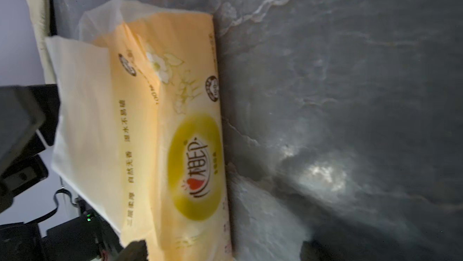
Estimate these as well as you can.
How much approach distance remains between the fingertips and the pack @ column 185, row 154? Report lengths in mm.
about 24 mm
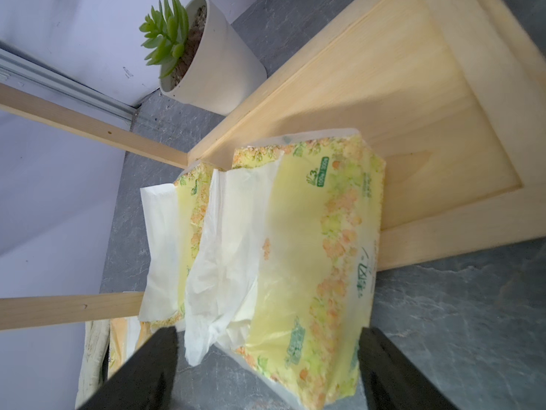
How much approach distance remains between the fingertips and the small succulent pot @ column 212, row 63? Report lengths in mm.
about 193 mm
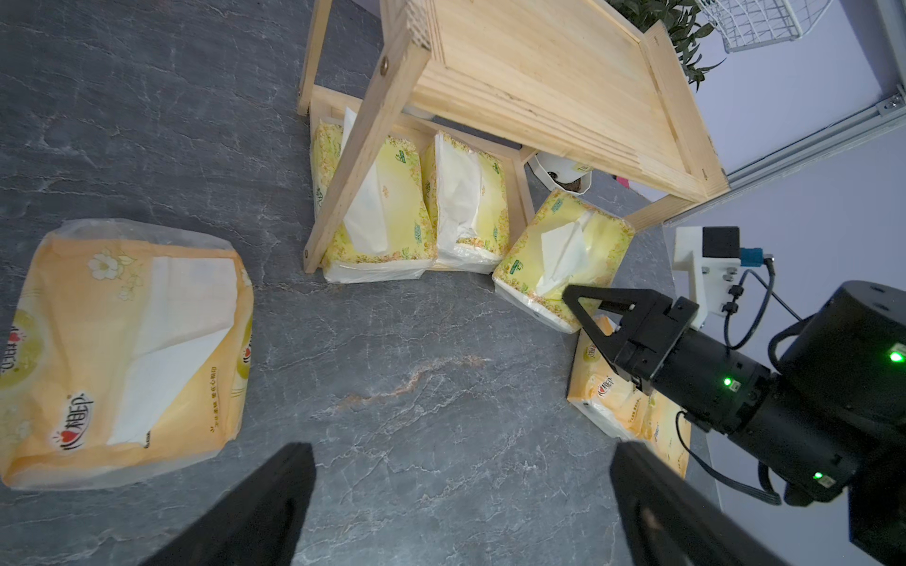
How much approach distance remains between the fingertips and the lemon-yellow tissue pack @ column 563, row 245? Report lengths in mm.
about 235 mm
